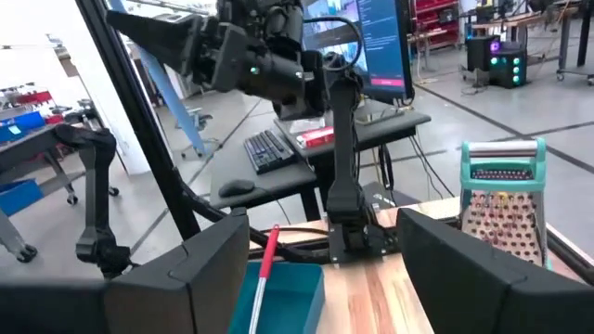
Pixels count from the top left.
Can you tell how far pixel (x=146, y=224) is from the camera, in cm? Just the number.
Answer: 293.1
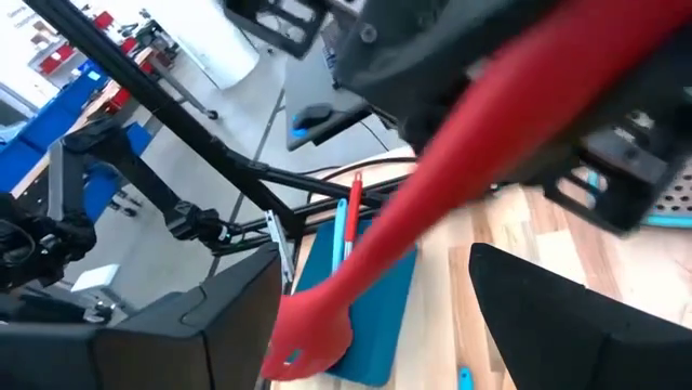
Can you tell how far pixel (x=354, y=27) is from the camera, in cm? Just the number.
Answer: 10.9
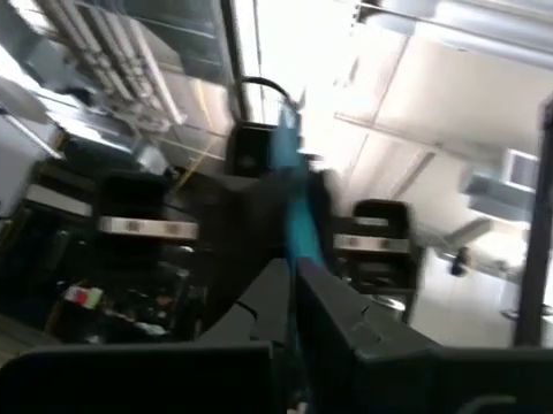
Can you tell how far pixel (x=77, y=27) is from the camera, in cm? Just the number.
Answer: 301.7
